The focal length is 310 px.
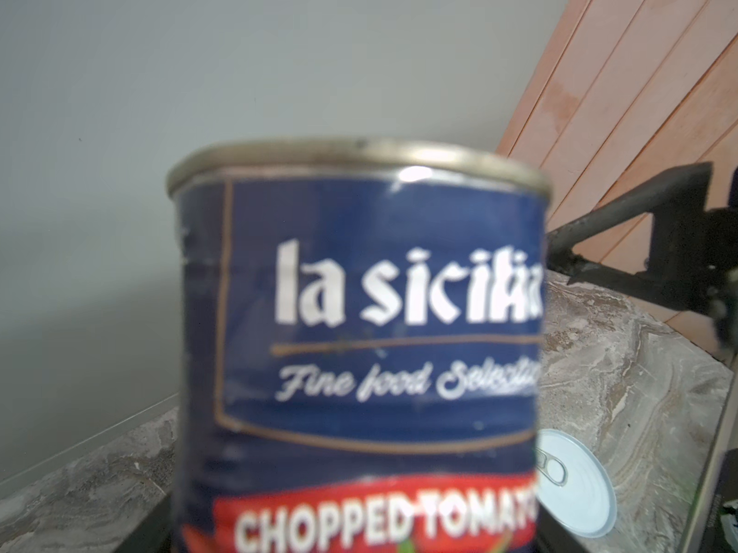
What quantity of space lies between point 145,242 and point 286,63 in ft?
0.412

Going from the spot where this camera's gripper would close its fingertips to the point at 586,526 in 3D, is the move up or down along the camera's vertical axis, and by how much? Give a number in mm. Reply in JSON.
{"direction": "down", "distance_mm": 129}

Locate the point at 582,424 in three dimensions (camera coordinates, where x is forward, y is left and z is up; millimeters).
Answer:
(378, -245, -161)

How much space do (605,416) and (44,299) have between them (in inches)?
21.15

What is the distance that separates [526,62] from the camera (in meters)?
0.306

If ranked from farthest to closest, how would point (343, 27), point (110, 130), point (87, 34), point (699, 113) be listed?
point (699, 113) > point (343, 27) > point (110, 130) > point (87, 34)

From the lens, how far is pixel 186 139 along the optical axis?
6.19 inches

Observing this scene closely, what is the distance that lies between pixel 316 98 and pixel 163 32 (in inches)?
3.29

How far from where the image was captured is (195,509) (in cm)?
4.6

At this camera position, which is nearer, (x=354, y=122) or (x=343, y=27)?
(x=343, y=27)

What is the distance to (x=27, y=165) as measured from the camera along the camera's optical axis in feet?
0.402

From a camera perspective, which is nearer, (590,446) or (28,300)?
(28,300)

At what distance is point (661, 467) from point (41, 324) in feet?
1.891

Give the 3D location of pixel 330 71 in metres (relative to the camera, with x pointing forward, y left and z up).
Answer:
(0.187, 0.024, 0.114)

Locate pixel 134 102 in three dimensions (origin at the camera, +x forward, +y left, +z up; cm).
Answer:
(13.4, 10.7, 7.4)

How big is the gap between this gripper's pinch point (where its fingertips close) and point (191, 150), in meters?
0.162

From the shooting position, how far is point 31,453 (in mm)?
215

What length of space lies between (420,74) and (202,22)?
0.151 m

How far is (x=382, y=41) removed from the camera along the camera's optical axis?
19.7cm

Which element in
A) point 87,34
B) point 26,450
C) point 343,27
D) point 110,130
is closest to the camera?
point 87,34

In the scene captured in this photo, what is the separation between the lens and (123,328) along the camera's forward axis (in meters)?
0.202

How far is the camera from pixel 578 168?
0.609 meters

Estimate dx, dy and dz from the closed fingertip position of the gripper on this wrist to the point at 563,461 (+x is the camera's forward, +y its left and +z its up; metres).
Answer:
(0.190, -0.177, -0.098)

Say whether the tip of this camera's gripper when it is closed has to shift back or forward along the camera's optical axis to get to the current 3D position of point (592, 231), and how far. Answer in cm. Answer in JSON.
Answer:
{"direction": "forward", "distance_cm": 7.0}

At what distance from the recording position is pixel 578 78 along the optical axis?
1.864 feet

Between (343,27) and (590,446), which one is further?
(590,446)

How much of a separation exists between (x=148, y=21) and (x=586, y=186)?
2.257 feet
